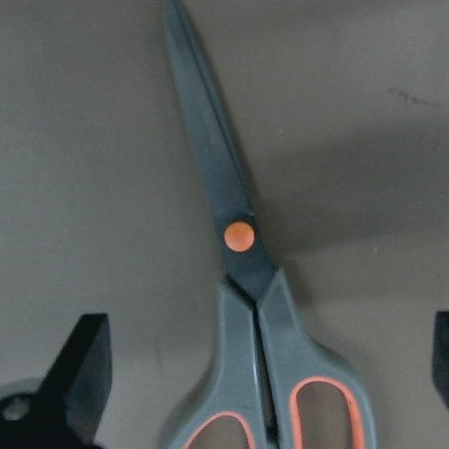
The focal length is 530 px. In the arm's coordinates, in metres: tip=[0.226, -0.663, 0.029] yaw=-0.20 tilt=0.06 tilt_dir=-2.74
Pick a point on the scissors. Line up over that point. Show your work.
Scissors: at (268, 357)
Where the gripper would land: (266, 332)
Gap right in the image: about 0.001 m
Gap up in the image: about -0.009 m
Image right, in the arm's axes = (cos(yaw), sin(yaw)) = (cos(-0.20), sin(-0.20)) = (0.980, -0.199)
Image up, in the arm's axes = (-sin(yaw), cos(yaw)) = (0.199, 0.980)
Move = gap right * image right + gap up * image up = 0.001 * (0.980, -0.199) + (-0.009) * (0.199, 0.980) = (-0.001, -0.009) m
Target = tip + move = (0.226, -0.663) + (-0.001, -0.009) = (0.225, -0.672) m
Distance to move = sqrt((-0.001)^2 + (-0.009)^2) = 0.009 m
Lined up already (within 0.02 m)? 0.009 < 0.02, so yes
